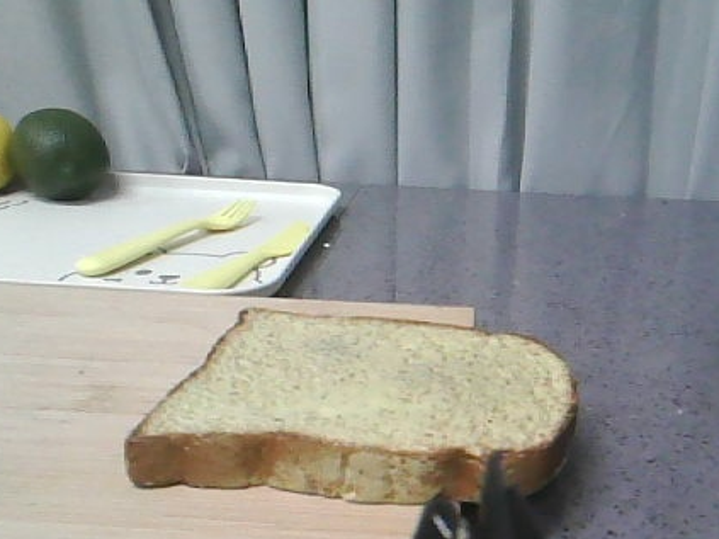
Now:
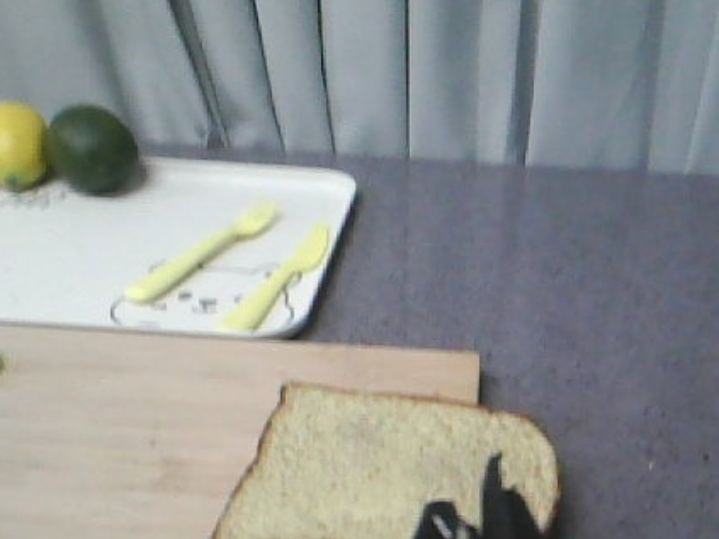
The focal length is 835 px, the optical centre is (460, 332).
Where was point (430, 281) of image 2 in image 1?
[419, 267]
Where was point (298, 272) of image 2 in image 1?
[272, 257]
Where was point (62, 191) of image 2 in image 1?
[24, 198]
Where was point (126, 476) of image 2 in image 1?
[43, 398]
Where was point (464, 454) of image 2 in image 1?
[458, 365]
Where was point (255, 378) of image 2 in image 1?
[214, 322]
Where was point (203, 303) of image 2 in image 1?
[162, 277]
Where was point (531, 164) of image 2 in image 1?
[525, 190]
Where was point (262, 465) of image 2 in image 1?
[210, 370]
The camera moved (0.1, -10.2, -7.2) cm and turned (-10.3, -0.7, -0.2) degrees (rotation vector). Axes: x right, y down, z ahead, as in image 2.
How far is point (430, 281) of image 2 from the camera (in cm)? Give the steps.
Match in image 1: (419, 267)
Lens distortion: small
Corrected for the turn = (419, 267) rotated by (10.3, 0.7, 0.2) degrees = (429, 112)
Parallax in y = 112 - 281 = -169 px
Pixels from centre = 112 - 332 = -220 px
Depth = (focal length × move down - pixels from centre × move ahead) / parallax = (835 × (-10.2) - (-220) × (-7.2)) / (-169) = (-8517 - 1584) / (-169) = -10101 / (-169) = 59.8 cm
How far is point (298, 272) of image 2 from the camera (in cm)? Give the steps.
Match in image 1: (272, 257)
Lens distortion: small
Corrected for the turn = (272, 257) rotated by (10.3, 0.7, 0.2) degrees = (277, 101)
Parallax in y = 101 - 272 = -171 px
Pixels from centre = 101 - 332 = -231 px
Depth = (focal length × move down - pixels from centre × move ahead) / parallax = (835 × (-10.2) - (-231) × (-7.2)) / (-171) = (-8517 - 1663.2) / (-171) = -10180.2 / (-171) = 59.5 cm
